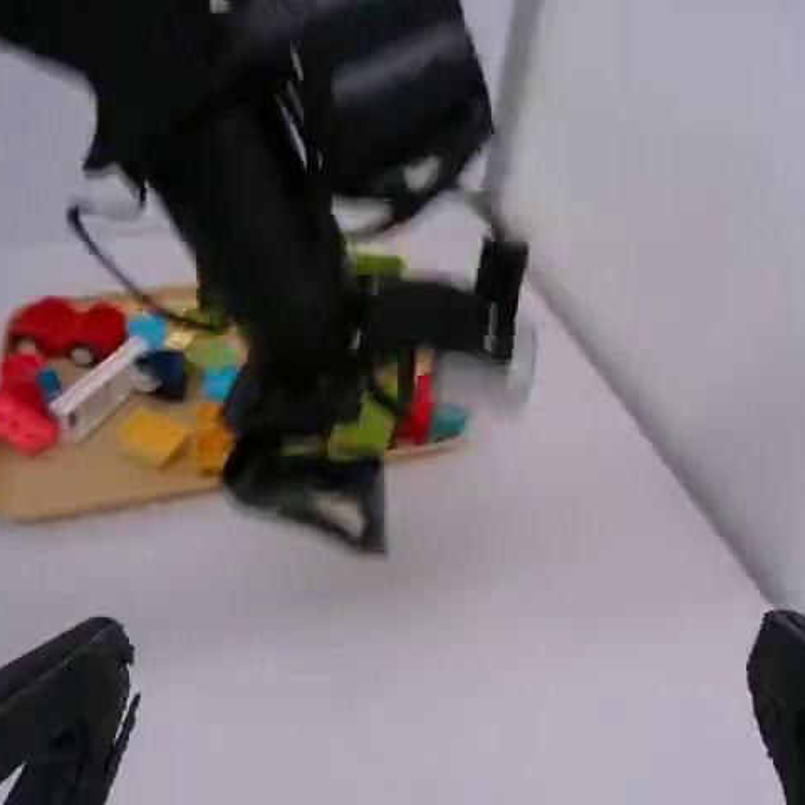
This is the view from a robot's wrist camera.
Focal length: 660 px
Input: Trimming one side off the image so that the red car is cut out, which side goes, the right or left? Format: JSON
Output: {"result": "left"}
Input: Suppose the red car gets nudged to the right in the picture; would it end up more centred? Format: JSON
Output: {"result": "yes"}
